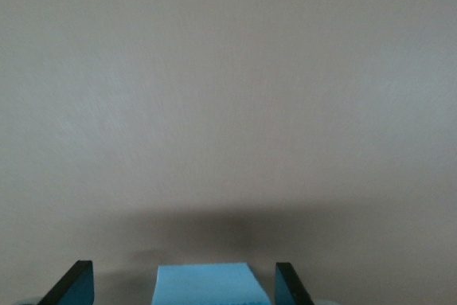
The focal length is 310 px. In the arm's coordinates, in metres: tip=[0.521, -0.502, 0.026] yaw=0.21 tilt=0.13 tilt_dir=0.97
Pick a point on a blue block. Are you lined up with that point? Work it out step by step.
Blue block: pixel (213, 301)
Spot straight below the gripper: (185, 268)
Offset right in the image: about 0.012 m
Offset up in the image: about -0.003 m
Image right, in the arm's axes = (cos(yaw), sin(yaw)) = (cos(0.21), sin(0.21)) = (0.978, 0.208)
Image up, in the arm's axes = (-sin(yaw), cos(yaw)) = (-0.208, 0.978)
Move = offset right * image right + offset up * image up = 0.012 * (0.978, 0.208) + (-0.003) * (-0.208, 0.978) = (0.012, 0.000) m
New position = tip + move = (0.521, -0.502) + (0.012, 0.000) = (0.533, -0.502) m
Length of the move = sqrt(0.012^2 + 0.000^2) = 0.012 m
Lined up (within 0.02 m)? 0.012 < 0.02, so yes
